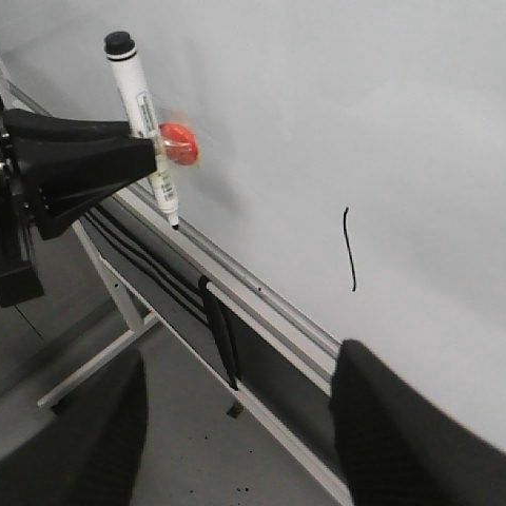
The horizontal offset in the image from the tool tip to the marker at [119, 46] is 55mm left.
Aligning the fingers with the marker at [119, 46], as seen in the wrist camera, takes a vertical move of 71mm up.
Counting only the direction the gripper points, the marker at [119, 46] is ahead of the jaw tips by 158mm.
